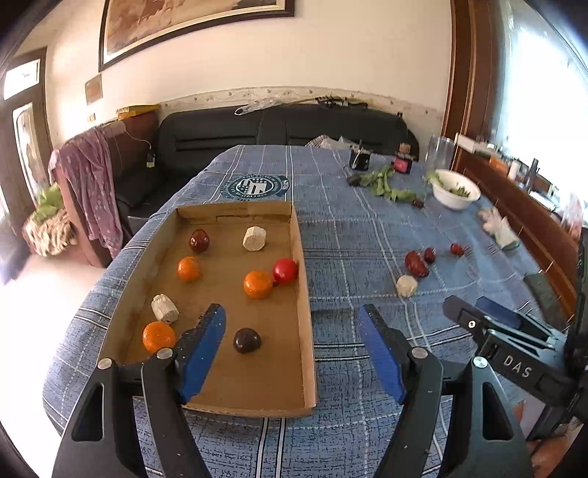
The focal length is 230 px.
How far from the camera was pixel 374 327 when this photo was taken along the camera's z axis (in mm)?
91

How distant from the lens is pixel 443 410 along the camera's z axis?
5.63 inches

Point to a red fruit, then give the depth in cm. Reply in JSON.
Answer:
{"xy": [284, 270], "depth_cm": 26.2}

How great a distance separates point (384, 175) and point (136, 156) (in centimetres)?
156.2

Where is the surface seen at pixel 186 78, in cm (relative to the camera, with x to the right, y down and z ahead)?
(-82.0, -130.2, 125.1)

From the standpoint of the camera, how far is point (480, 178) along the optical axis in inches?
30.74

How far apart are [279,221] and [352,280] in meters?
0.154

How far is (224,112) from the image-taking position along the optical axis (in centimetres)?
126.8

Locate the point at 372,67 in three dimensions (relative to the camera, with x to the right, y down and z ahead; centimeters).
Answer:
(55.4, -124.8, 114.0)

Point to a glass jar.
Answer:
(439, 150)

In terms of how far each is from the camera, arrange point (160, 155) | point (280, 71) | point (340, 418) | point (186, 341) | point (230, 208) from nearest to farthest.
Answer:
point (186, 341) < point (340, 418) < point (230, 208) < point (280, 71) < point (160, 155)

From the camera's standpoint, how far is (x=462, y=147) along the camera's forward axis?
0.888 meters

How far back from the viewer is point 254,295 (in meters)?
0.243

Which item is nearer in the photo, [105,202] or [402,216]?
[402,216]

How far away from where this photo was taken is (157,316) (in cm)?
20.1

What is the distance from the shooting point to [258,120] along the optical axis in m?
1.258

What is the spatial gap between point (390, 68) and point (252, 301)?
174.4 cm

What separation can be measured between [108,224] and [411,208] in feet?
4.971

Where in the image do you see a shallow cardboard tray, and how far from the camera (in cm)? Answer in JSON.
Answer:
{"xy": [304, 294], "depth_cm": 22.6}

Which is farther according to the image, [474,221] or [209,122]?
[209,122]
